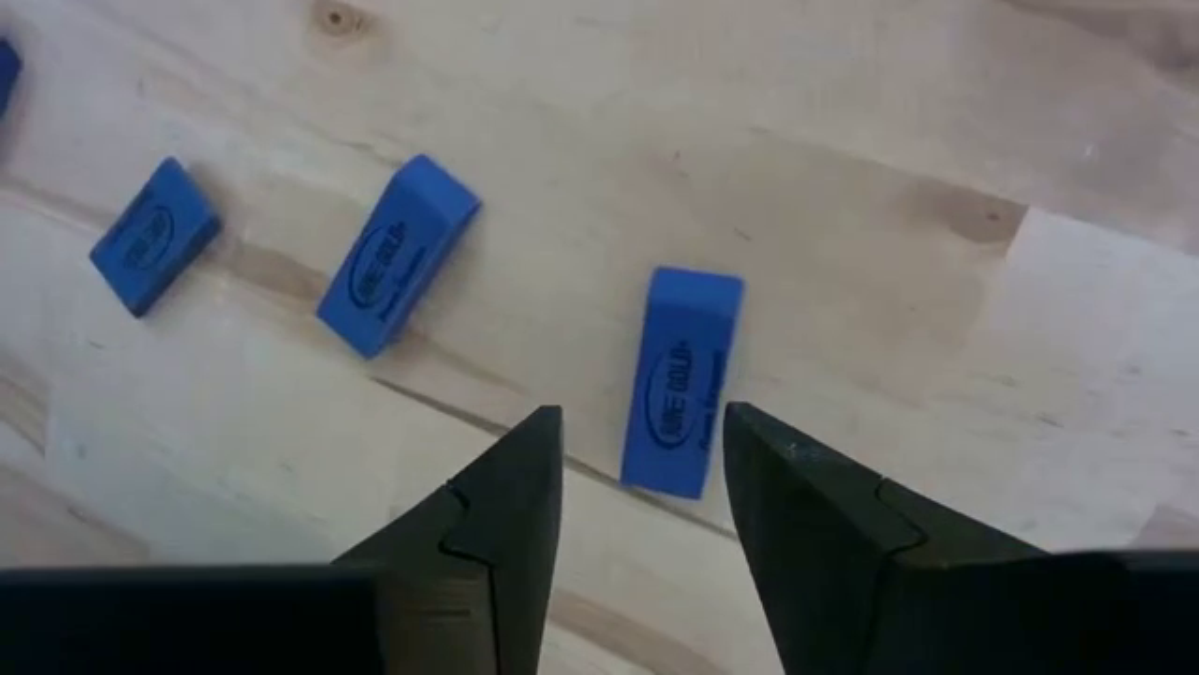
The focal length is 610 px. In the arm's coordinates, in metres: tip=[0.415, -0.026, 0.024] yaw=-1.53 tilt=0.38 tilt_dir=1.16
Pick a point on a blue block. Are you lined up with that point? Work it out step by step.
Blue block: pixel (694, 306)
Where the gripper would land: (682, 398)
Gap right in the image ≈ 0.001 m
Gap up in the image ≈ 0.020 m
Image right, in the arm's axes = (cos(yaw), sin(yaw)) = (cos(-1.53), sin(-1.53)) = (0.041, -0.999)
Image up, in the arm's axes = (-sin(yaw), cos(yaw)) = (0.999, 0.041)
Move = gap right × image right + gap up × image up = 0.001 × (0.041, -0.999) + 0.020 × (0.999, 0.041) = (0.020, 0.000) m
New position = tip + move = (0.415, -0.026) + (0.020, 0.000) = (0.435, -0.026) m
Distance to move = √(0.020² + 0.000²) = 0.02000 m
Lined up (within 0.02 m)? 0.02000 ≥ 0.02, so no
